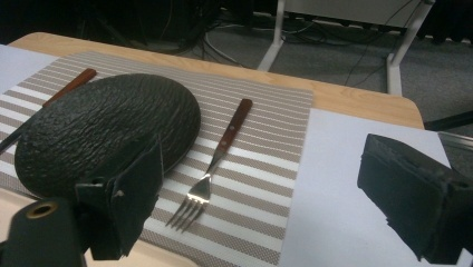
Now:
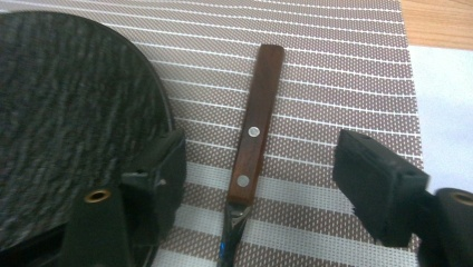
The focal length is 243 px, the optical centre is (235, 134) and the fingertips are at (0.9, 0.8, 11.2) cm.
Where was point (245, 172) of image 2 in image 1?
[225, 140]
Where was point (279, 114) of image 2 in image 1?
[245, 125]
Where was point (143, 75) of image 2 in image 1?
[190, 101]
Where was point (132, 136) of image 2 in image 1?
[182, 121]
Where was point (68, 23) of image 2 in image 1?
[162, 80]
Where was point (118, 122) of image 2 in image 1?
[176, 117]
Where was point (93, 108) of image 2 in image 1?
[166, 111]
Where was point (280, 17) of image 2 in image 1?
[255, 90]
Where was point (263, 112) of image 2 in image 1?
[237, 122]
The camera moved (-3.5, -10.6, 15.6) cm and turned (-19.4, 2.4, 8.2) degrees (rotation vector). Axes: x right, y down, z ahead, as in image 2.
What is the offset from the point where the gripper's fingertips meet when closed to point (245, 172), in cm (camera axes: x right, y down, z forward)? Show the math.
In image 1: (225, 140)
Lens distortion: small
With the camera's turn undone = (225, 140) rotated by (19.4, -2.4, -8.2) degrees = (209, 58)
Parallax in y = 58 - 172 = -114 px
Pixels from centre = 58 - 134 = -76 px
Depth = (focal length × move down - pixels from centre × move ahead) / parallax = (243 × (-10.6) - (-76) × 15.6) / (-114) = (-2575.8 - (-1185.6)) / (-114) = -1390.2 / (-114) = 12.2 cm
Right of the camera = (x - centre x) × depth / focal length = (245 - 235) × 12.2 / 243 = 0.5 cm
Down from the camera = (y - centre y) × depth / focal length = (172 - 134) × 12.2 / 243 = 1.9 cm
Offset = (right, down, depth) - fingertips = (0.5, 1.9, 12.2) - (0.9, 0.8, 11.2) = (-0.4, 1.1, 1.0) cm
Between the fingers? maybe
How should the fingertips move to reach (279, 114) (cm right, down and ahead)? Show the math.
In image 1: (245, 125)
Lens distortion: small
With the camera's turn undone = (245, 125) rotated by (19.4, -2.4, -8.2) degrees = (227, 38)
Parallax in y = 38 - 114 = -76 px
Pixels from centre = 38 - 134 = -96 px
Depth = (focal length × move down - pixels from centre × move ahead) / parallax = (243 × (-10.6) - (-96) × 15.6) / (-76) = (-2575.8 - (-1497.6)) / (-76) = -1078.2 / (-76) = 14.2 cm
Right of the camera = (x - centre x) × depth / focal length = (279 - 235) × 14.2 / 243 = 2.6 cm
Down from the camera = (y - centre y) × depth / focal length = (114 - 134) × 14.2 / 243 = -1.2 cm
Offset = (right, down, depth) - fingertips = (2.6, -1.2, 14.2) - (0.9, 0.8, 11.2) = (1.7, -2.0, 3.0) cm
Between the fingers? no
